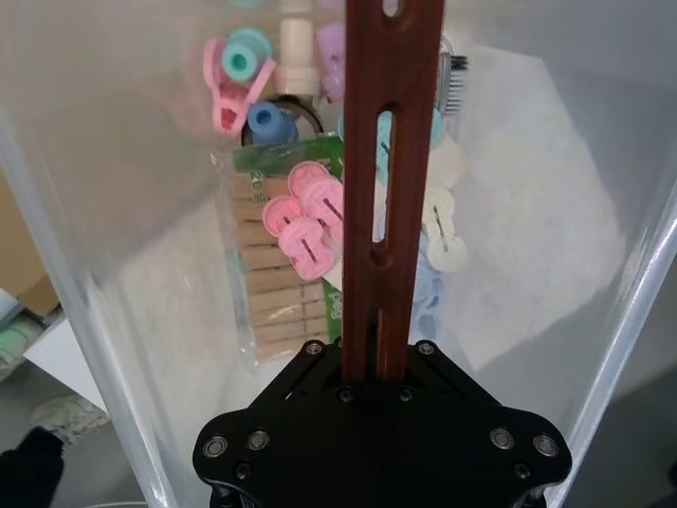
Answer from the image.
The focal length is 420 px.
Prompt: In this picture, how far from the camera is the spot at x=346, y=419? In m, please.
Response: The spot at x=346, y=419 has a depth from the camera of 0.114 meters.

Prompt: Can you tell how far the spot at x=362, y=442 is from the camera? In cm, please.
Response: The spot at x=362, y=442 sits 10.7 centimeters from the camera.

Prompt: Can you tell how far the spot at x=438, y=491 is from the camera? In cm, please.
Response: The range from the camera to the spot at x=438, y=491 is 9.5 centimeters.

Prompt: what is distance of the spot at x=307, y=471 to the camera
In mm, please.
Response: Relative to the camera, the spot at x=307, y=471 sits at a depth of 100 millimeters.

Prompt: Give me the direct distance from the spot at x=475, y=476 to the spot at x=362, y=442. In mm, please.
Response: The distance of the spot at x=475, y=476 from the spot at x=362, y=442 is about 28 millimeters.

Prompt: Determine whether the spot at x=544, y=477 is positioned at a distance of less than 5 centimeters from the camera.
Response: No

